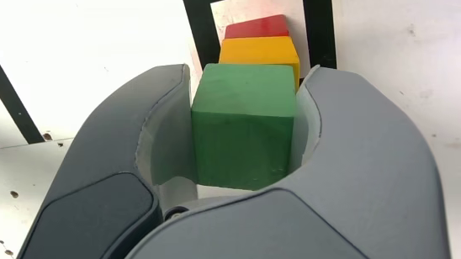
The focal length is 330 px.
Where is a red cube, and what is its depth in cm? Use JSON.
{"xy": [258, 26], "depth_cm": 21.8}
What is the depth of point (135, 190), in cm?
7.1
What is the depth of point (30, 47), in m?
0.27
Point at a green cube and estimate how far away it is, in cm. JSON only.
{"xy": [244, 128], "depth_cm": 11.2}
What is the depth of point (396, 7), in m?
0.21
